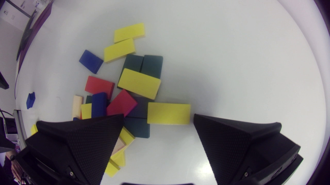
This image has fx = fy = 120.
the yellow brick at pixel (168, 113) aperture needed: 0.021 m
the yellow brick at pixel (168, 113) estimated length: 0.042 m
